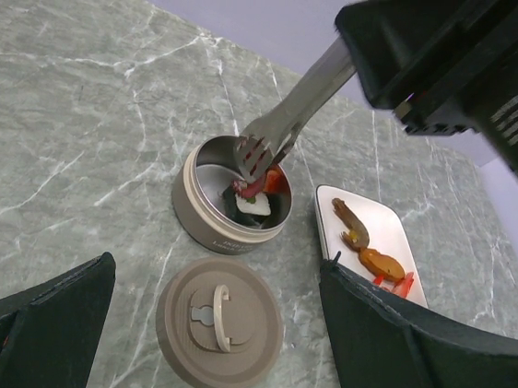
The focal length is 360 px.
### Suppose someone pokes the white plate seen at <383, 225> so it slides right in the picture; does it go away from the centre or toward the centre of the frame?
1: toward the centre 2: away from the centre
2

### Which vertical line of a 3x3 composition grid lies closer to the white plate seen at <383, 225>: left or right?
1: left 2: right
2

